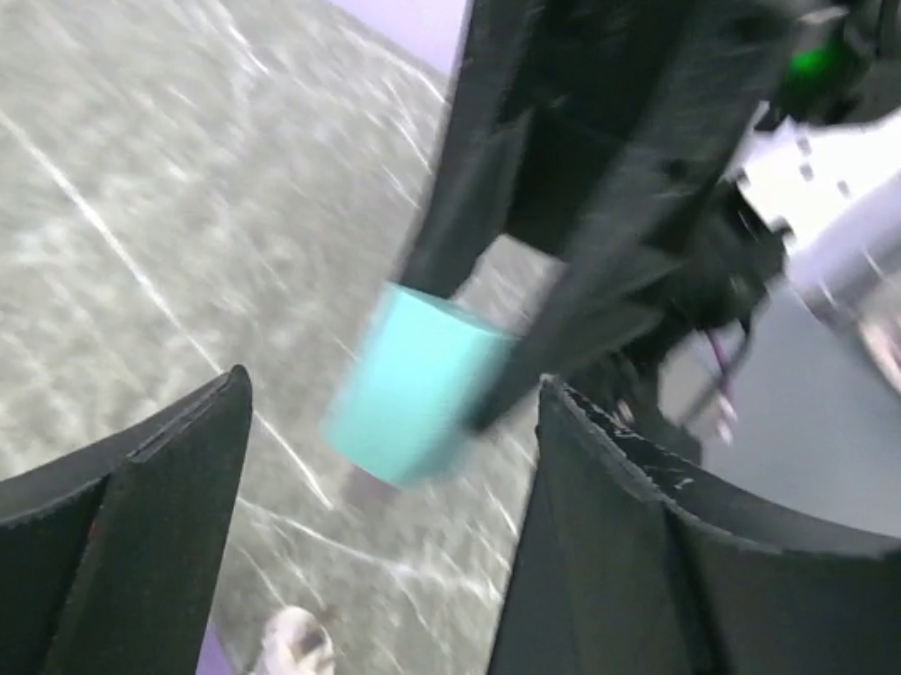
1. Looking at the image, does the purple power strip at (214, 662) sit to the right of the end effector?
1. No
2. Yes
1
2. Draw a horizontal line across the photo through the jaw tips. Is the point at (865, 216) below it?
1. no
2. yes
1
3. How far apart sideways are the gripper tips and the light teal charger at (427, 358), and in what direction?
0.8 cm to the right
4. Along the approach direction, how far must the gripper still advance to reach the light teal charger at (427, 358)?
0.7 cm
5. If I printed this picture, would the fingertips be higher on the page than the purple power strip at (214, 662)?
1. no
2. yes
2
